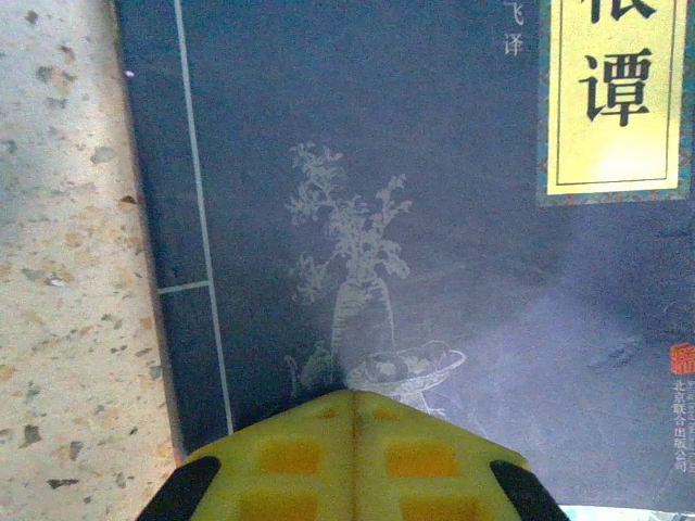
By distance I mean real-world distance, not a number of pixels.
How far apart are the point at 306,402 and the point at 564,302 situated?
61 mm

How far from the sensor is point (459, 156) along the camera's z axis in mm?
89

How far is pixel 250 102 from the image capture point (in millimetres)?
82

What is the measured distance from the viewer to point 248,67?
0.080 meters

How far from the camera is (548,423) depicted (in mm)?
98

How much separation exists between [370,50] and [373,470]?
0.077m

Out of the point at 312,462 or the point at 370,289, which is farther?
the point at 370,289

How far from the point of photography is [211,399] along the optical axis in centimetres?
8.4

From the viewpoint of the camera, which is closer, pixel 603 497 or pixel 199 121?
pixel 199 121

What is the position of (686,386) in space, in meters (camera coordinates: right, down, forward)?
(0.078, 0.029, 0.096)

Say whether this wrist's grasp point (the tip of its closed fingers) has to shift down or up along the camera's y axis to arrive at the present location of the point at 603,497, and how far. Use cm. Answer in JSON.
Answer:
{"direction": "down", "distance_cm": 2.3}

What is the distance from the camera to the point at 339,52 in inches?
3.31

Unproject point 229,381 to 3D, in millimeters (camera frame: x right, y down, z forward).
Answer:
(-24, 25, 86)

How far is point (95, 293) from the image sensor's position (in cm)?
7.0

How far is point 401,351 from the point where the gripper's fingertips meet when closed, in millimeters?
18

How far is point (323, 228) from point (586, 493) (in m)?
0.089

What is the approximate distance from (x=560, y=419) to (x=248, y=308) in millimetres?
76

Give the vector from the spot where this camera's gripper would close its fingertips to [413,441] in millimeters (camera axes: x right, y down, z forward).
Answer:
(10, -4, -23)

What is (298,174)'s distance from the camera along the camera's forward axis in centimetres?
8.5

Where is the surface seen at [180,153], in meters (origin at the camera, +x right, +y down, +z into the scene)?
(-0.031, -0.020, 0.077)

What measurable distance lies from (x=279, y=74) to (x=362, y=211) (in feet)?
0.103

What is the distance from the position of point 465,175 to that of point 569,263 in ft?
0.100

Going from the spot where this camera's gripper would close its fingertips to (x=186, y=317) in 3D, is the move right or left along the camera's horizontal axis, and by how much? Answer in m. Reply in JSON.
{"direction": "left", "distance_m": 0.032}

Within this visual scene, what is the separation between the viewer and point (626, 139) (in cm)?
8.8
